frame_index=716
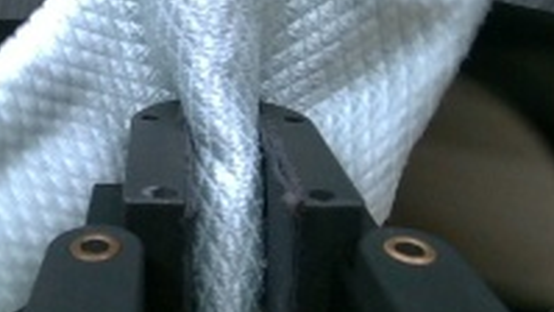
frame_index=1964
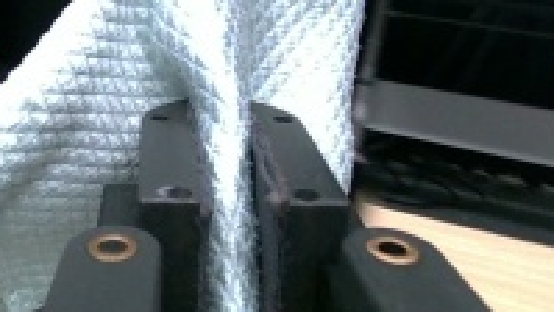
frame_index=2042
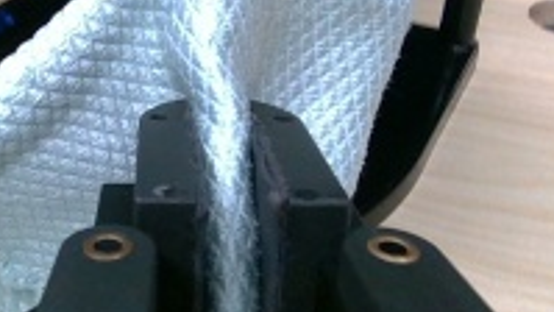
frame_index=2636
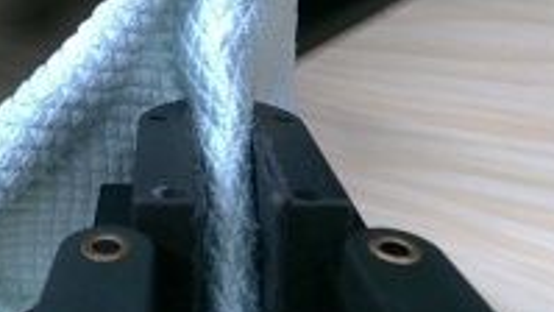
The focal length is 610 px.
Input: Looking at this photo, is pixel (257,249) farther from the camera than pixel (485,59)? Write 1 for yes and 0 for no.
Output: 0
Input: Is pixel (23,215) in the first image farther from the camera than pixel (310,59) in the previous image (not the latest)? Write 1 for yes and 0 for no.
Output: 0
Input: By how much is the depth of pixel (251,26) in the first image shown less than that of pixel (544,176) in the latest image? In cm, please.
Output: 9 centimeters
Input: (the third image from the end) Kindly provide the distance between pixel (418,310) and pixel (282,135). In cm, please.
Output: about 4 centimeters
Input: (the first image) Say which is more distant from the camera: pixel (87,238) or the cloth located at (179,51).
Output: the cloth located at (179,51)
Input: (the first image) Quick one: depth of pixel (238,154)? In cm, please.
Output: about 8 centimeters
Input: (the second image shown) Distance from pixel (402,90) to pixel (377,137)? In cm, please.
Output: about 21 centimeters
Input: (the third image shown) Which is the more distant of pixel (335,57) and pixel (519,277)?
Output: pixel (519,277)
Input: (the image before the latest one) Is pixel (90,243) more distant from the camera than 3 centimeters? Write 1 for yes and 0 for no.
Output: 1
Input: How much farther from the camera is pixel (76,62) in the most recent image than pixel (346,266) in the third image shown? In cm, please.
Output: 2 centimeters
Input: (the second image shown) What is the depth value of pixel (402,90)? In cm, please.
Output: about 176 centimeters
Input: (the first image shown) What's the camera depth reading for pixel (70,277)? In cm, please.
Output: about 6 centimeters
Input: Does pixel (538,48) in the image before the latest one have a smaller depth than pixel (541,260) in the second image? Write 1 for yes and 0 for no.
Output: 1
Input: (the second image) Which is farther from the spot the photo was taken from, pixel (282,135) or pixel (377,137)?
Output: pixel (377,137)
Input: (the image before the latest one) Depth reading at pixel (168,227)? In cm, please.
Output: about 7 centimeters
